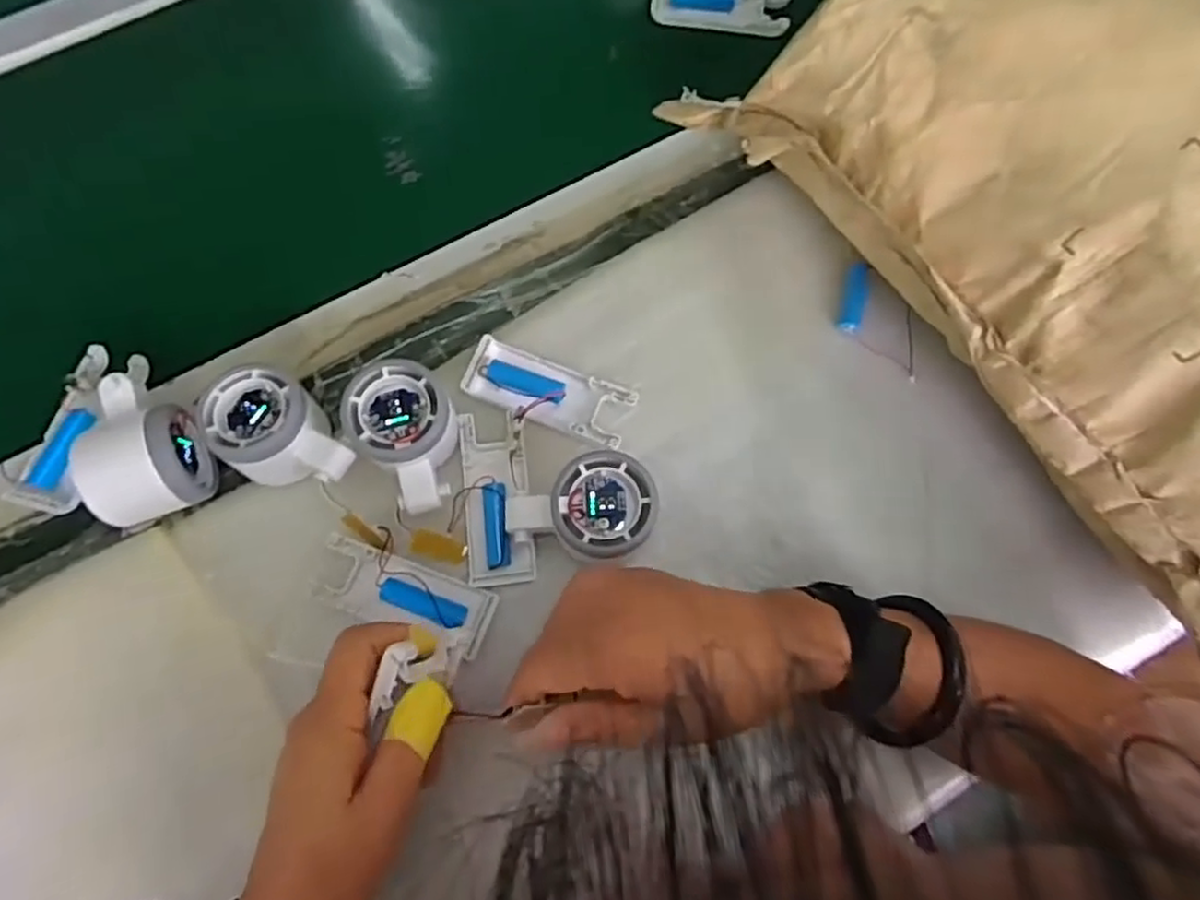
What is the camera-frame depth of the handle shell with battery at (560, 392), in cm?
43.5
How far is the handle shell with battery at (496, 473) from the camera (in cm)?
41.6
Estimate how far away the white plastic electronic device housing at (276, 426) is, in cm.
40.9
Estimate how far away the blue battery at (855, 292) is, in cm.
46.8
